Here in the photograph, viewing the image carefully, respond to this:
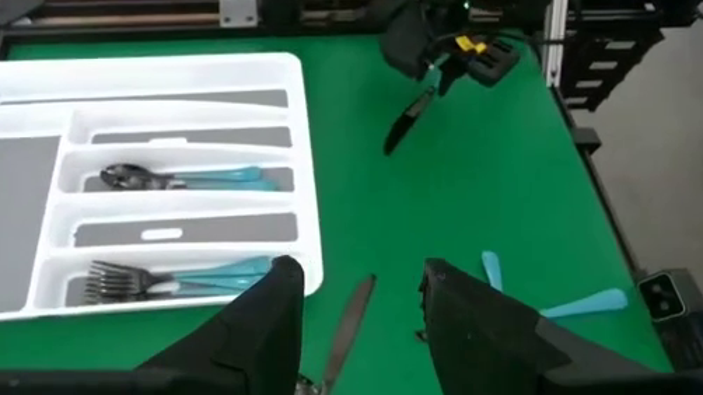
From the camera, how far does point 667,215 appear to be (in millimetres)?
1532

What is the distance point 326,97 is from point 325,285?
252 millimetres

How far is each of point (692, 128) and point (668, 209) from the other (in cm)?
40.3

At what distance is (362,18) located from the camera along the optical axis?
641mm

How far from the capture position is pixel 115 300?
0.418 meters

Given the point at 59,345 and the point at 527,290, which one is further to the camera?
the point at 527,290

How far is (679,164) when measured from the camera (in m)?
1.641

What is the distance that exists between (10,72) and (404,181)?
47.8 centimetres

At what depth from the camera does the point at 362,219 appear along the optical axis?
20.06 inches

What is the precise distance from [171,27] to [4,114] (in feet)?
0.769

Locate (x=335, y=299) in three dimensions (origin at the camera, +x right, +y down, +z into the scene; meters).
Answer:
(-0.017, 0.104, 0.462)

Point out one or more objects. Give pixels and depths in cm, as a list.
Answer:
- fork [170, 280]: 44.2 cm
- spoon [177, 179]: 50.2 cm

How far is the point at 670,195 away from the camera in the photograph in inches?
61.94

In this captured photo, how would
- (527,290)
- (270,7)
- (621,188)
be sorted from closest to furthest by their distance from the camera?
(527,290)
(270,7)
(621,188)

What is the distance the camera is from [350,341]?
442 mm

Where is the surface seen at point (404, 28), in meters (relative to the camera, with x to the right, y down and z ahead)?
(0.055, -0.178, 0.484)

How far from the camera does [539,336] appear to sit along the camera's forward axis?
6.8cm

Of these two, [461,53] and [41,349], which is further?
[461,53]
